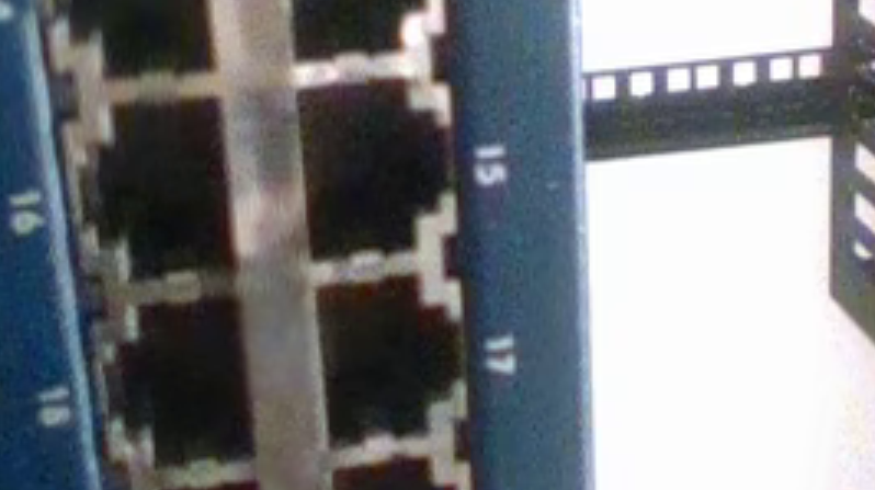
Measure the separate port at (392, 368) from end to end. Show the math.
Real span ≈ 1.1 cm
Edge pixels: (385, 285), (399, 433)
Apparent span = √((399 − 385)² + (433 − 285)²) = 149 px
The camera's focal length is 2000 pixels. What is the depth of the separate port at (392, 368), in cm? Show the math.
Depth = focal length × real span ÷ apparent span = 2000 × 1.1 ÷ 149 = 14.8 cm
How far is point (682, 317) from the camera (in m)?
4.18
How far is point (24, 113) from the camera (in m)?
0.13
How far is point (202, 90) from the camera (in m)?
0.13
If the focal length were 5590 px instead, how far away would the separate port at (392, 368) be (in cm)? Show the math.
Depth = focal length × real span ÷ apparent span = 5590 × 1.1 ÷ 149 = 41.3 cm
